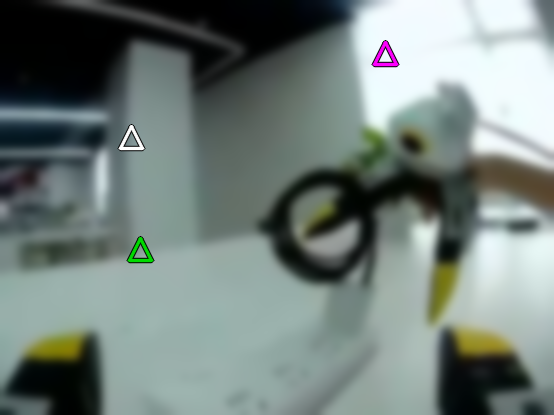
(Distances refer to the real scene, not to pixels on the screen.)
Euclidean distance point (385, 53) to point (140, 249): 2.82 meters
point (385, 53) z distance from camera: 2.24 meters
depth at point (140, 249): 2.61 meters
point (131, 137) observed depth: 2.53 meters
